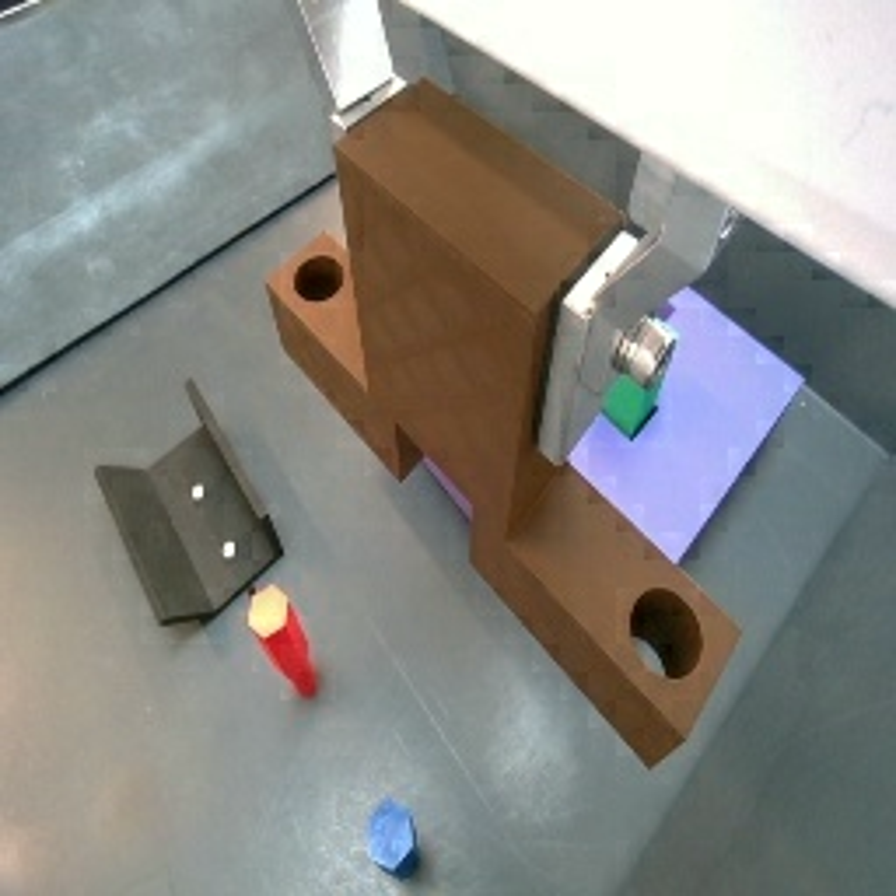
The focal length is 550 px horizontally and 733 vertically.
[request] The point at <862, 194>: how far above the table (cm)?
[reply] 34
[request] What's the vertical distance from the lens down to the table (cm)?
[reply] 37
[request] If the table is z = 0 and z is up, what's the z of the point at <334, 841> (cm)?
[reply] 0
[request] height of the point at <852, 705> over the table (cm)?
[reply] 5
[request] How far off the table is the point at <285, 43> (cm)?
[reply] 9
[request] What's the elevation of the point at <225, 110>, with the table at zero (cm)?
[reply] 7
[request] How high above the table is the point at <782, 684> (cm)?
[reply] 2
